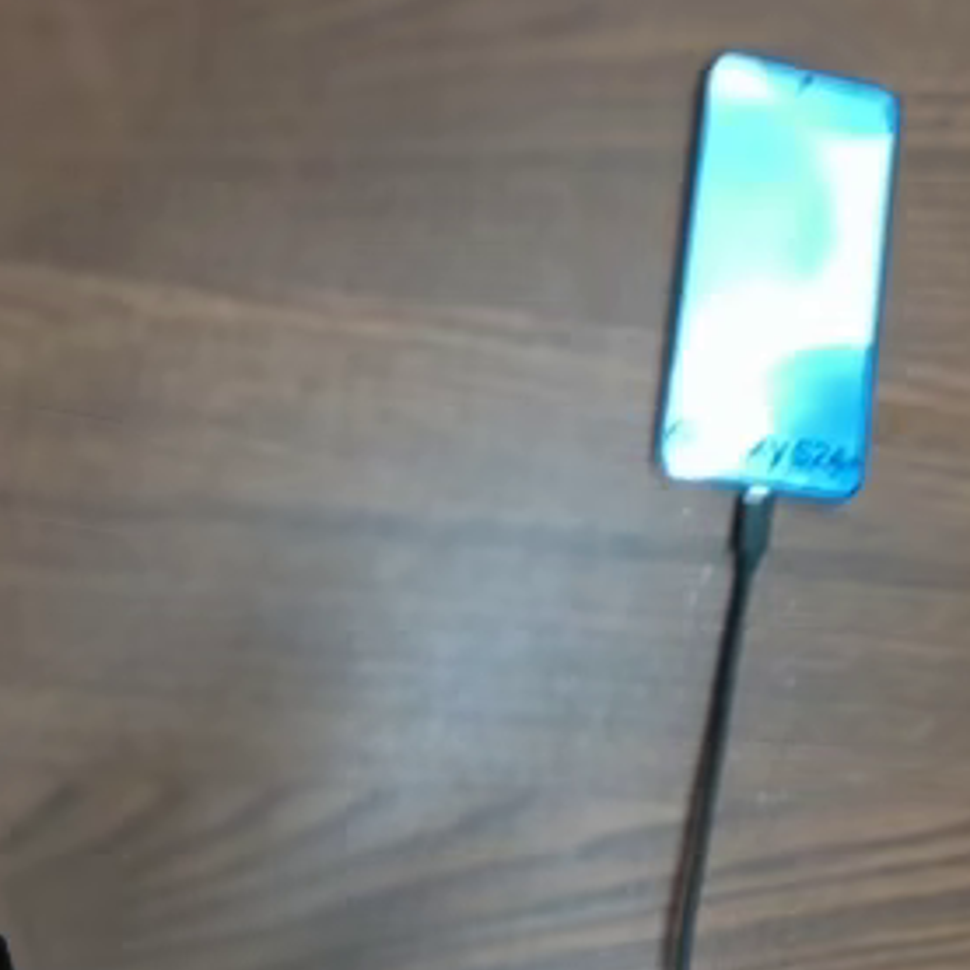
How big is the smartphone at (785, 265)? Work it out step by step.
Actual span ≈ 15.7 cm
Edges: (756, 488), (811, 71)
Span in pixels = sqrt((811 - 756)^2 + (488 - 71)^2) = 421 px
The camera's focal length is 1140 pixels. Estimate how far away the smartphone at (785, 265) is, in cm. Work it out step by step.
Depth = focal length * actual span / span in pixels = 1140 * 15.7 / 421 = 42.5 cm
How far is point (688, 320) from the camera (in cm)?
39.9
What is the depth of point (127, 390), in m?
0.365
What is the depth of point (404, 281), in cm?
38.6
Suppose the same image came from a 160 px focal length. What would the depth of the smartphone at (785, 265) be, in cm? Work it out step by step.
Depth = focal length * actual span / span in pixels = 160 * 15.7 / 421 = 6.0 cm
